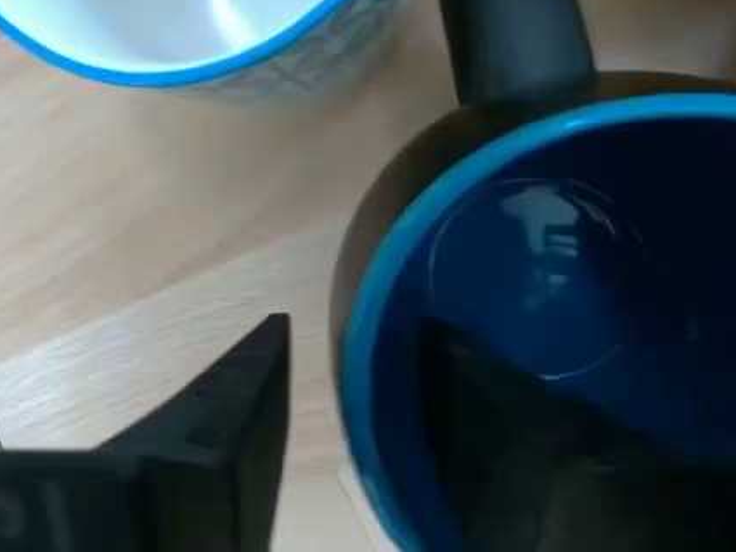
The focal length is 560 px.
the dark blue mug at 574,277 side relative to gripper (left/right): Right
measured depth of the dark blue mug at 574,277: 0.141 m
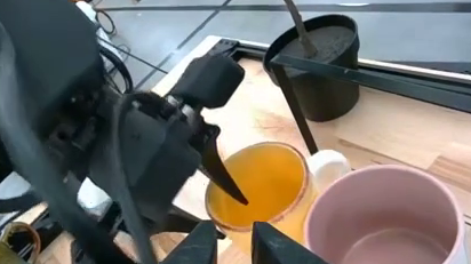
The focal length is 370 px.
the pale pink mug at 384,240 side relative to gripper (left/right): Right
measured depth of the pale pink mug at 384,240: 0.316 m
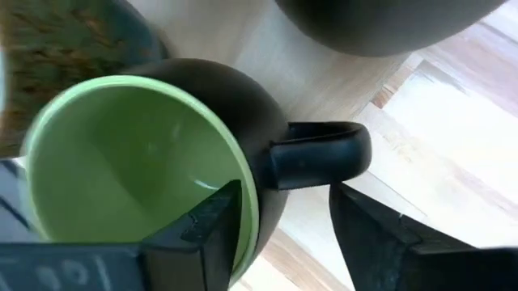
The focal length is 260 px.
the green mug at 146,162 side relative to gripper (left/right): Left
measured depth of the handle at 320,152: 0.082 m
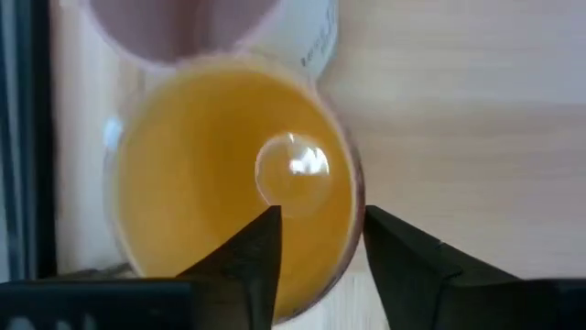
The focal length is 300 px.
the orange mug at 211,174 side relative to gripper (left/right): Left
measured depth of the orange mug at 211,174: 0.123 m
